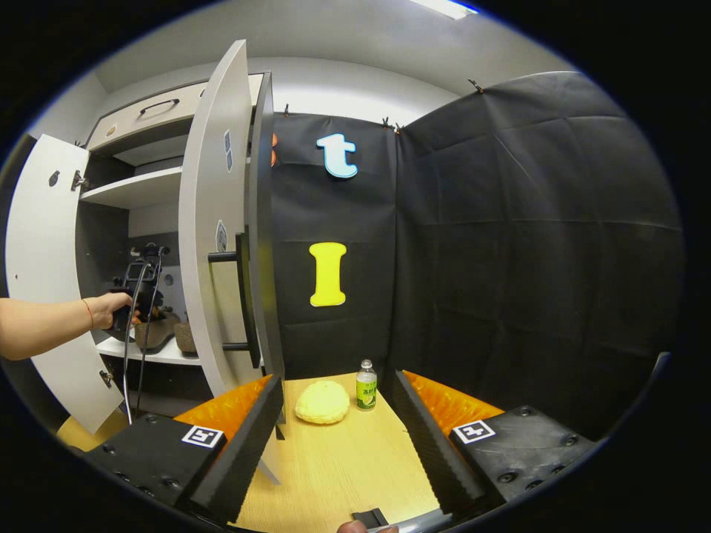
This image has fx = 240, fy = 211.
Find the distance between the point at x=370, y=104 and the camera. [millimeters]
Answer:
1149 mm
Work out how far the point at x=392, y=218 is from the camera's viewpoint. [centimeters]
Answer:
117.6 cm
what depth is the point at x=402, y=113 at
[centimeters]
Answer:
121.9 cm
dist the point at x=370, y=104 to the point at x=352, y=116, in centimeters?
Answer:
20.7 cm
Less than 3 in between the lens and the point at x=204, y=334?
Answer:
nope
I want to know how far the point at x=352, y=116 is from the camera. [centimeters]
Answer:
111.2 cm
